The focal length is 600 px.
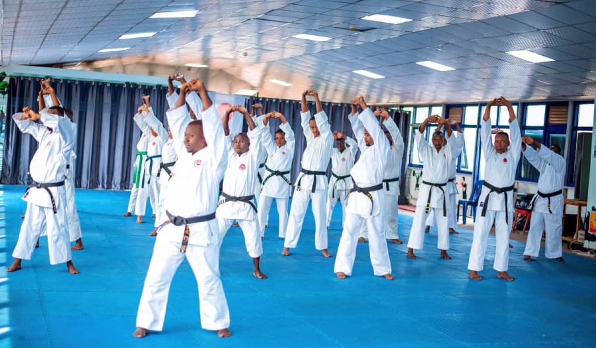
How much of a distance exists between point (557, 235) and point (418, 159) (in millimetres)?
7455

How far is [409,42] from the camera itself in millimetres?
8562

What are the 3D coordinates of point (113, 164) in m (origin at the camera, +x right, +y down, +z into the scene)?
(-3.91, -0.21, 12.66)

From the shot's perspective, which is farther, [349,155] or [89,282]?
[349,155]

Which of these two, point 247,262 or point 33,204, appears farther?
point 247,262

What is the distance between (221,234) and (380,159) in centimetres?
166

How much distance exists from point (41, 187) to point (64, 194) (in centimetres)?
22

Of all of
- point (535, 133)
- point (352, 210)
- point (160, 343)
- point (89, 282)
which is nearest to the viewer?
point (160, 343)

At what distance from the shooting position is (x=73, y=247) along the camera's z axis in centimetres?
623

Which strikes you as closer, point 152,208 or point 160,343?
point 160,343

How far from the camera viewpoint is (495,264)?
20.6 ft

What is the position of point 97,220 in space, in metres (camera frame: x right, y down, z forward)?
(-2.79, 0.65, 8.29)

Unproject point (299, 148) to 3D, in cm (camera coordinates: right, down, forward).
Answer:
(4, -60, 1426)

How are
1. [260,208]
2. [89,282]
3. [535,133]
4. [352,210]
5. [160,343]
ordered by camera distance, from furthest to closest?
[535,133], [260,208], [352,210], [89,282], [160,343]

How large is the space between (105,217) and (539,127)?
8498 millimetres

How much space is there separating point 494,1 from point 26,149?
30.9 feet

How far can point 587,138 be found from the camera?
956 cm

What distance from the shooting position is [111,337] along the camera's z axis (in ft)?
11.6

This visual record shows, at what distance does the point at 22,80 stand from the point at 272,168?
22.8 feet

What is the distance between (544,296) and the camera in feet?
18.5

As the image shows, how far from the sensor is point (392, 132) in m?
6.39

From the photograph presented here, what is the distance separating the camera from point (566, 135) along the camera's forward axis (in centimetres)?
1131

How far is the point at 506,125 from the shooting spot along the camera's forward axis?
12711 millimetres
